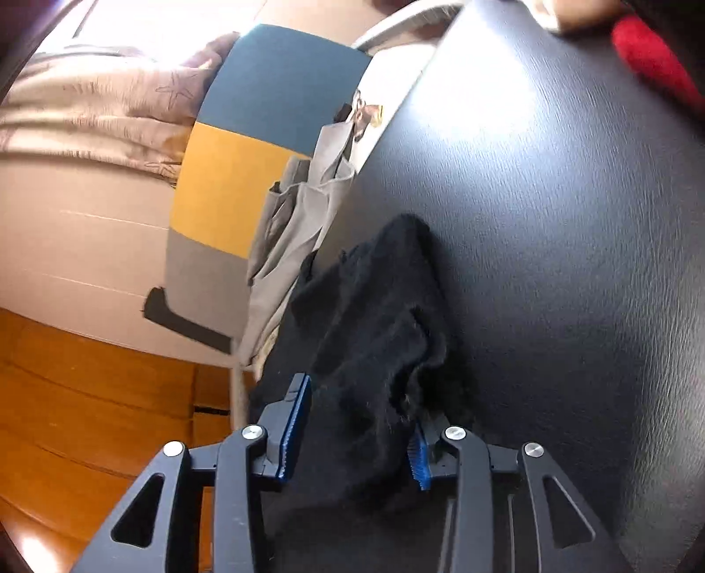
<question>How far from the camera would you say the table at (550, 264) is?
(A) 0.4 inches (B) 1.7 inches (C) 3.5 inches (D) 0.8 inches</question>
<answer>(C)</answer>
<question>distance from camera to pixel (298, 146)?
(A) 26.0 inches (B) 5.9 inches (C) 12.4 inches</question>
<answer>(A)</answer>
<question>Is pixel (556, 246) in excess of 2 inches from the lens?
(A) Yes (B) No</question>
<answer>(A)</answer>
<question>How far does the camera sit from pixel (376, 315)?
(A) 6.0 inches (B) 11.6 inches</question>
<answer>(A)</answer>
